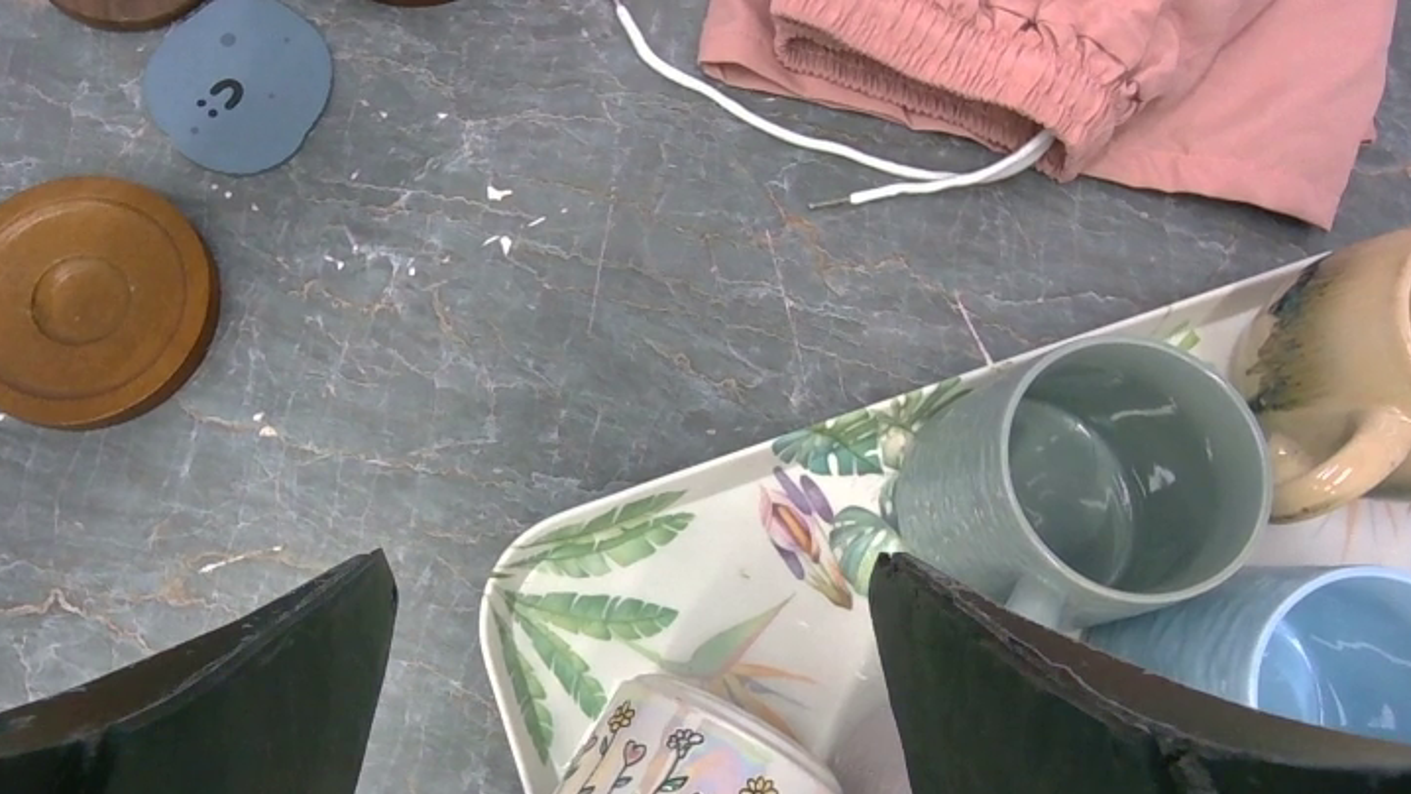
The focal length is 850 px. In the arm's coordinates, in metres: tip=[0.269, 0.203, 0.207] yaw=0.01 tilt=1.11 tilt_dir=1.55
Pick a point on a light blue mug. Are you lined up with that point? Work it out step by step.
Light blue mug: pixel (1333, 647)
Where the gripper would land if lowered vertically: (610, 625)
Gap right in the image: about 0.274 m
Gap up in the image: about -0.011 m
Image right, in the arm's axes = (cos(yaw), sin(yaw)) = (cos(0.01), sin(0.01)) = (1.000, 0.010)
Image up, in the arm's axes = (-sin(yaw), cos(yaw)) = (-0.010, 1.000)
Move = gap right * image right + gap up * image up = 0.274 * (1.000, 0.010) + (-0.011) * (-0.010, 1.000) = (0.274, -0.008) m
Goal = tip + move = (0.269, 0.203) + (0.274, -0.008) = (0.543, 0.195) m
Distance to move = sqrt(0.274^2 + (-0.008)^2) = 0.274 m
Lined up (within 0.02 m)? 0.274 >= 0.02, so no
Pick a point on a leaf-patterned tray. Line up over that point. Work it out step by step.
Leaf-patterned tray: pixel (692, 578)
Where the gripper would land if lowered vertically: (610, 625)
Gap right in the image: about 0.033 m
Gap up in the image: about 0.019 m
Image right, in the arm's axes = (cos(yaw), sin(yaw)) = (cos(0.01), sin(0.01)) = (1.000, 0.010)
Image up, in the arm's axes = (-sin(yaw), cos(yaw)) = (-0.010, 1.000)
Move = gap right * image right + gap up * image up = 0.033 * (1.000, 0.010) + 0.019 * (-0.010, 1.000) = (0.033, 0.019) m
Goal = tip + move = (0.269, 0.203) + (0.033, 0.019) = (0.302, 0.222) m
Distance to move = sqrt(0.033^2 + 0.019^2) = 0.038 m
Lined up already (within 0.02 m)? 0.038 >= 0.02, so no
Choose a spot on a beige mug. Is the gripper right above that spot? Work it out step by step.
Beige mug: pixel (1356, 348)
Where the gripper would land if lowered vertically: (610, 625)
Gap right in the image: about 0.259 m
Gap up in the image: about 0.090 m
Image right, in the arm's axes = (cos(yaw), sin(yaw)) = (cos(0.01), sin(0.01)) = (1.000, 0.010)
Image up, in the arm's axes = (-sin(yaw), cos(yaw)) = (-0.010, 1.000)
Move = gap right * image right + gap up * image up = 0.259 * (1.000, 0.010) + 0.090 * (-0.010, 1.000) = (0.258, 0.093) m
Goal = tip + move = (0.269, 0.203) + (0.258, 0.093) = (0.527, 0.296) m
Distance to move = sqrt(0.258^2 + 0.093^2) = 0.274 m
Lined up (within 0.02 m)? 0.274 >= 0.02, so no
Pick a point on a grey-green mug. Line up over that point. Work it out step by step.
Grey-green mug: pixel (1085, 482)
Where the gripper would land if lowered vertically: (610, 625)
Gap right in the image: about 0.195 m
Gap up in the image: about 0.056 m
Image right, in the arm's axes = (cos(yaw), sin(yaw)) = (cos(0.01), sin(0.01)) = (1.000, 0.010)
Image up, in the arm's axes = (-sin(yaw), cos(yaw)) = (-0.010, 1.000)
Move = gap right * image right + gap up * image up = 0.195 * (1.000, 0.010) + 0.056 * (-0.010, 1.000) = (0.194, 0.058) m
Goal = tip + move = (0.269, 0.203) + (0.194, 0.058) = (0.463, 0.261) m
Distance to move = sqrt(0.194^2 + 0.058^2) = 0.202 m
Lined up already (within 0.02 m)? 0.202 >= 0.02, so no
